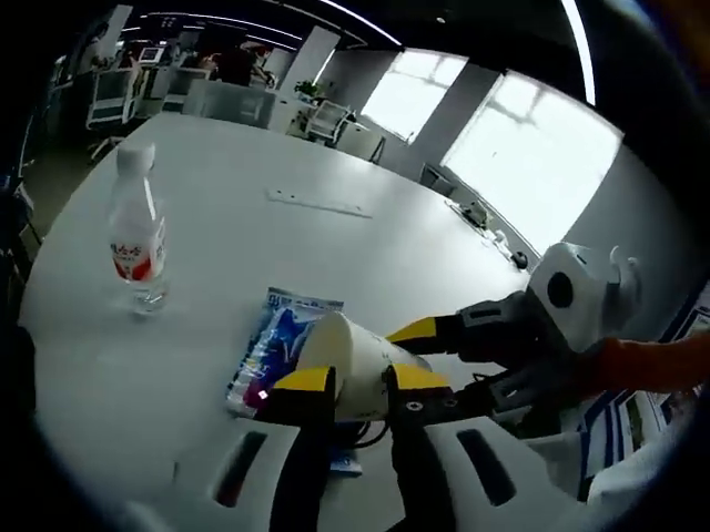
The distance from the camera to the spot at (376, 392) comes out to 4.5 in.
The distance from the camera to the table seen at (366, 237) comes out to 20.9 in.
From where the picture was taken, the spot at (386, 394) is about 4.7 in away.
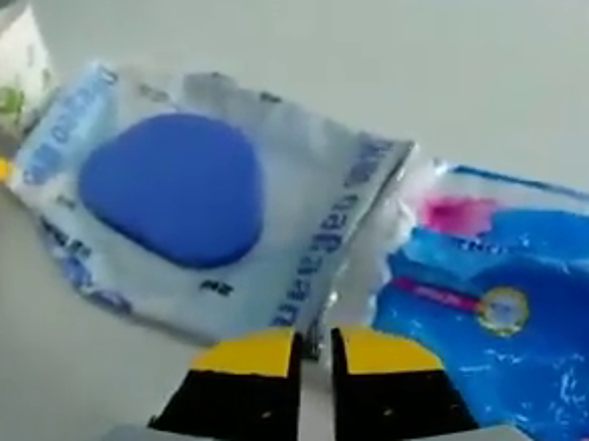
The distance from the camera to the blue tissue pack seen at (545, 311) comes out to 5.0 in.
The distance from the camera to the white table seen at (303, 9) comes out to 10.6 in.
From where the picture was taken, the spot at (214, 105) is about 8.5 in away.
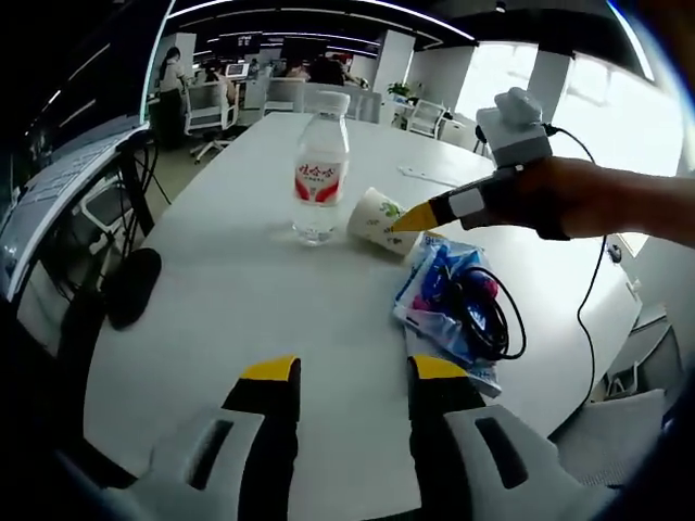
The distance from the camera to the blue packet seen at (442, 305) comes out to 8.2 in.
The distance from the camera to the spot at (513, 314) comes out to 10.2 in.
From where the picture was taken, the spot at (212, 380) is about 5.6 in away.
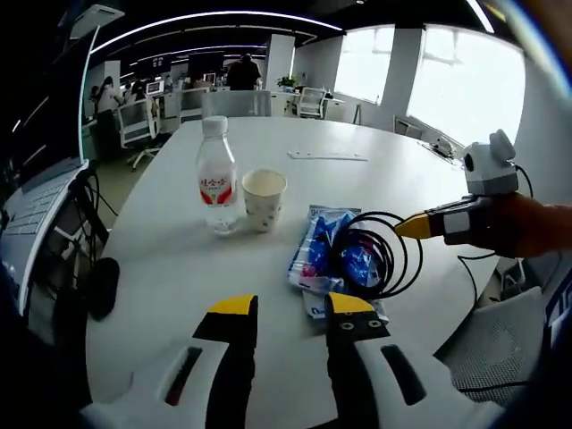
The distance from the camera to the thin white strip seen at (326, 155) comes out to 23.4 in.
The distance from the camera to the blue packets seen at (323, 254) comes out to 10.0 in.
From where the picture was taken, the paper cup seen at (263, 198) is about 9.8 in away.
